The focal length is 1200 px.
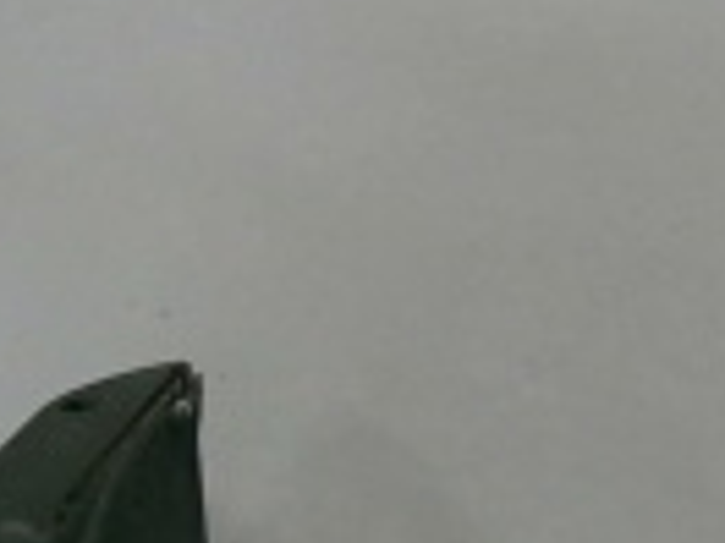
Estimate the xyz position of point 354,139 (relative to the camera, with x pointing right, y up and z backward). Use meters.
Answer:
(0.000, 0.015, -0.140)

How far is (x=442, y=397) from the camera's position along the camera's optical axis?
122 mm

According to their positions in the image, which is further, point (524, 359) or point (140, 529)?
point (524, 359)

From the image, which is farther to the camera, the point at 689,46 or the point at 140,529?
the point at 689,46

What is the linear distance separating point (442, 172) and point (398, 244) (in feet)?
0.04

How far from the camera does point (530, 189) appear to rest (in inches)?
5.28

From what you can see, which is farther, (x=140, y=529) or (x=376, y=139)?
(x=376, y=139)

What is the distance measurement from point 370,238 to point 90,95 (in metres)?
0.04

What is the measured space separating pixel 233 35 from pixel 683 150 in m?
0.06

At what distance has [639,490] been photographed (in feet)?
0.38

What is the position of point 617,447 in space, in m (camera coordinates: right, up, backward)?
(0.026, -0.018, -0.117)

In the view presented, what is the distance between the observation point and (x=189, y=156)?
141 millimetres

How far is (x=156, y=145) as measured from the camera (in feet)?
0.47

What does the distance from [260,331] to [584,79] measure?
5.0 cm

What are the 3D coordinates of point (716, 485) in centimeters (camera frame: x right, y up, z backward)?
(3.5, -2.1, -11.4)

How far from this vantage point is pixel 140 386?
9.2 cm

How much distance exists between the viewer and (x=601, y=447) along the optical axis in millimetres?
117

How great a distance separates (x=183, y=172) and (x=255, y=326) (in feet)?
0.08

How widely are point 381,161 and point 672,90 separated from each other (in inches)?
1.40

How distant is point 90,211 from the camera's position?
13.8 centimetres

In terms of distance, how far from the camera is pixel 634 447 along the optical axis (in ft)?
0.38
